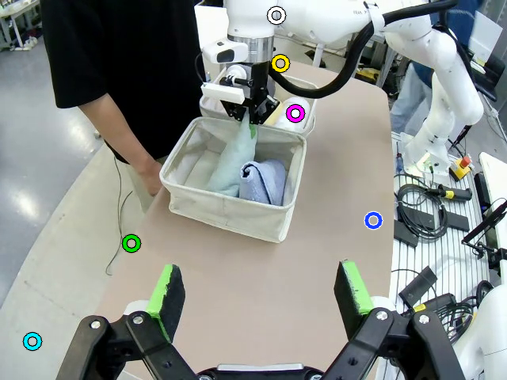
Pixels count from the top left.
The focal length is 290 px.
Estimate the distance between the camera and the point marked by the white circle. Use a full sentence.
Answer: The point marked by the white circle sits about 41.9 cm away.
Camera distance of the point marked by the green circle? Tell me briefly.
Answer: Depth: 59.9 cm.
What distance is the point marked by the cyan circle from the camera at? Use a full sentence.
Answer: The point marked by the cyan circle sits about 108.5 cm away.
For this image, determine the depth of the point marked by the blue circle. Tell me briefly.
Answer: 69.2 cm.
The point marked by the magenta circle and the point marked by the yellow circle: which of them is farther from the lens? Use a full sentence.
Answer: That would be the point marked by the yellow circle.
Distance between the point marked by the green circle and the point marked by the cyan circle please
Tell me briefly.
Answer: Around 126.9 cm.
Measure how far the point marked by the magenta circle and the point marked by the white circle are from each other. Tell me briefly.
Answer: Looks like 34.6 cm.
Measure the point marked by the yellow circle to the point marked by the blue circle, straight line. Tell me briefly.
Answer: Around 73.7 cm, point to point.
